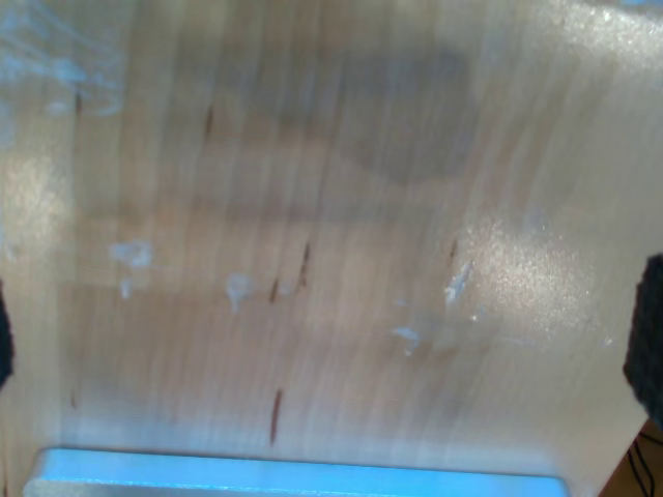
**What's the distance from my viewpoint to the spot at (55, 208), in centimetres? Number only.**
12.1

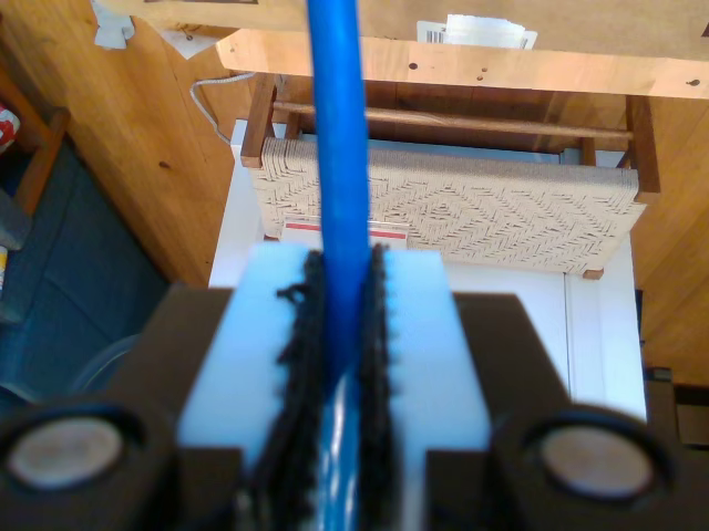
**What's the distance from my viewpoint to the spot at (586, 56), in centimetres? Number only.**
58.8

